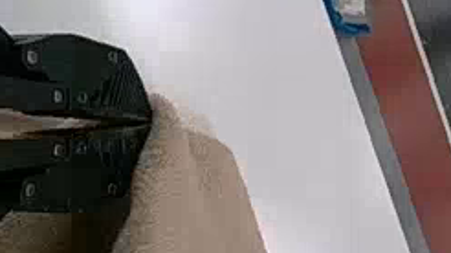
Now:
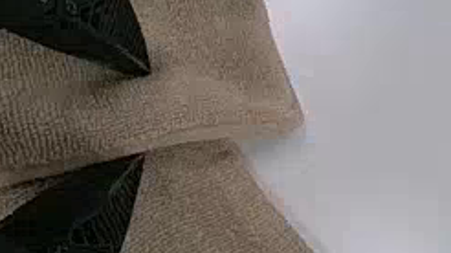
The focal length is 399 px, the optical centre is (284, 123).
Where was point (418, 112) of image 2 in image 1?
[311, 144]
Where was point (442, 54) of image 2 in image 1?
[325, 95]
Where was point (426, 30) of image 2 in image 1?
[312, 77]
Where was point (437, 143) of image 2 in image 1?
[325, 167]
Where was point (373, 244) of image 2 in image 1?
out of view
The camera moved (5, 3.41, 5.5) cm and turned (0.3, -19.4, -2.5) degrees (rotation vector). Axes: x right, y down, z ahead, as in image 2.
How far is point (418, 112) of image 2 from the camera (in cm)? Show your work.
In image 1: (311, 144)
Lens distortion: small
Without the rotation = (311, 144) rotated by (-0.3, 19.4, 2.5) degrees = (454, 152)
Shift in y = 152 - 112 = 40 px
Pixels from centre = 152 - 123 = 29 px
Depth = (focal length · move down - pixels from centre · move ahead) / shift = (399 · 3.41 - 29 · 5.5) / 40 = (1360.59 - 159.5) / 40 = 1201.09 / 40 = 30.0 cm
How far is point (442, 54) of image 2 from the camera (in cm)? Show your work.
In image 1: (325, 95)
Lens distortion: small
Without the rotation = (325, 95) rotated by (-0.3, 19.4, 2.5) degrees = (474, 100)
Shift in y = 100 - 54 = 46 px
Pixels from centre = 100 - 123 = -23 px
Depth = (focal length · move down - pixels from centre · move ahead) / shift = (399 · 3.41 - (-23) · 5.5) / 46 = (1360.59 - (-126.5)) / 46 = 1487.09 / 46 = 32.3 cm
